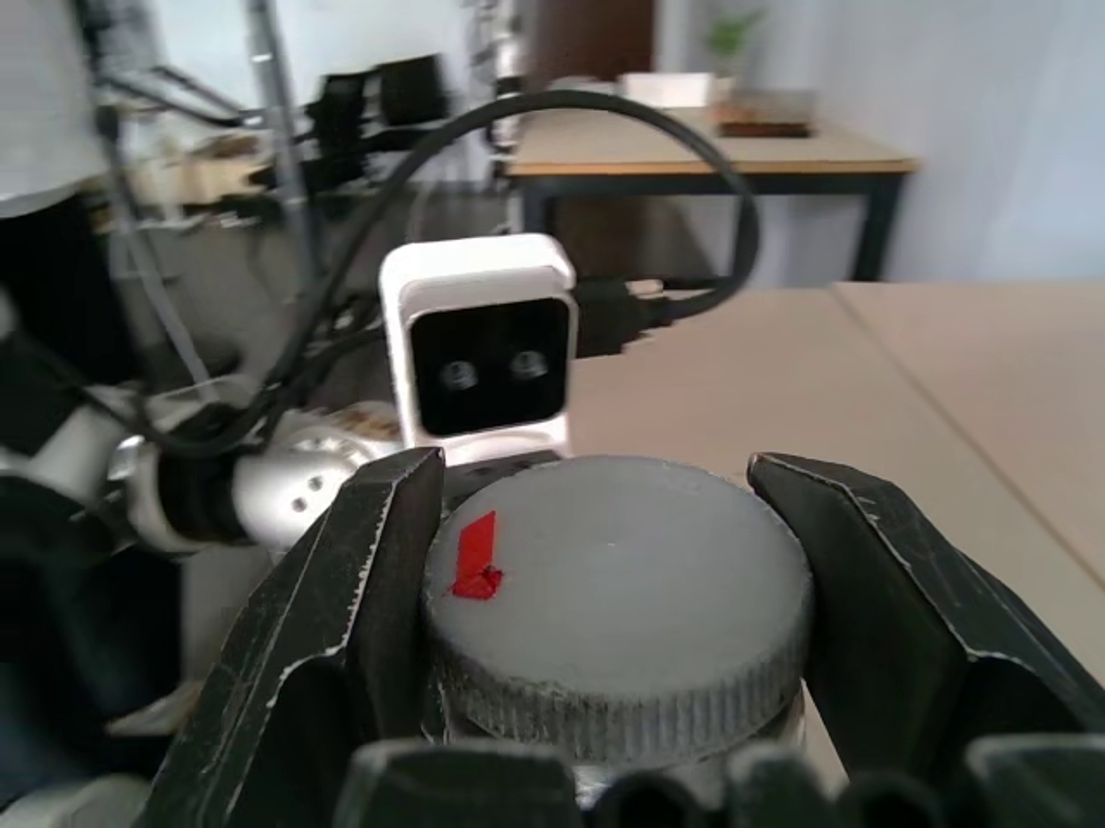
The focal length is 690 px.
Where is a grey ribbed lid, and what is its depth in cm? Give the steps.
Position in the image: (643, 628)
Endpoints: (426, 604), (811, 616)
Size in pixels = √((811 − 426)² + (616 − 604)²) = 385 px
Actual size ≈ 4.3 cm
Distance = focal length × actual size ÷ size in pixels = 690 × 4.3 ÷ 385 = 7.7 cm
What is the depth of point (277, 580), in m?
0.067
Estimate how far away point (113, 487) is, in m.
0.263
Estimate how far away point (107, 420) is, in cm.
26.4
